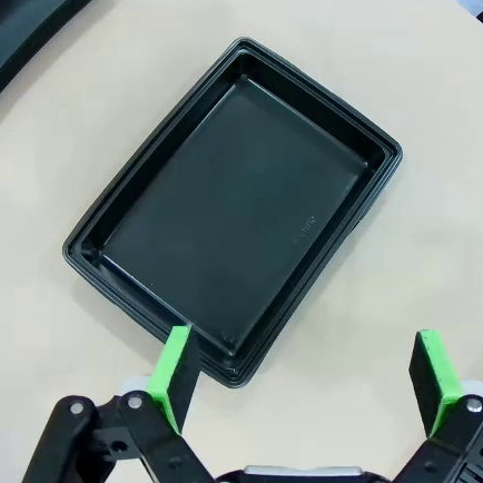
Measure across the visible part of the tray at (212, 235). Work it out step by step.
Real span ≈ 13.5 cm
Edges: (144, 143), (320, 269)
Span in pixels = √((320 - 144)² + (269 - 143)²) = 216 px
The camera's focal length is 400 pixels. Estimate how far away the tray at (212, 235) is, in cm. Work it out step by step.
Distance from the camera = focal length · real span / span in pixels = 400 · 13.5 / 216 = 25.0 cm
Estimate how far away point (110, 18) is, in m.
0.271
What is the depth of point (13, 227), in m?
0.237
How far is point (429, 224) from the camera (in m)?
0.284
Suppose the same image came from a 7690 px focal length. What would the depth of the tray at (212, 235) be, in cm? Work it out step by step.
Distance from the camera = focal length · real span / span in pixels = 7690 · 13.5 / 216 = 480.6 cm
